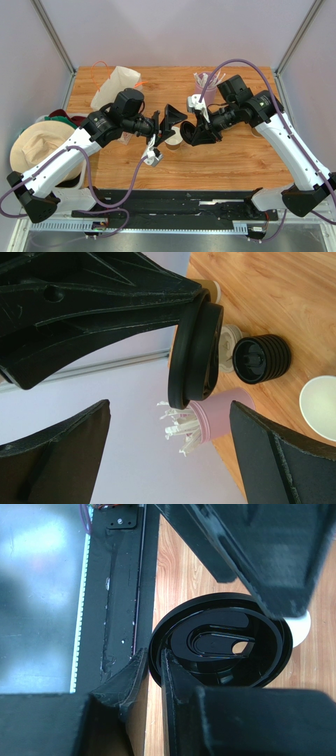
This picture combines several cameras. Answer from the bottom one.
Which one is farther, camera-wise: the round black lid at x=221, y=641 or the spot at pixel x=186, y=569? The spot at pixel x=186, y=569
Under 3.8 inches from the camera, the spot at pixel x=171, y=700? Yes
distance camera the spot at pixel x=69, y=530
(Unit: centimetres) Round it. 50 centimetres
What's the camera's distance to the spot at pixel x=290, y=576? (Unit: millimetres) 72 millimetres
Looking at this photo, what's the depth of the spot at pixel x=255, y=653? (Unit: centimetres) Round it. 16 centimetres
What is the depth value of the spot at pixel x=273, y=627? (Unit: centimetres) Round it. 14 centimetres
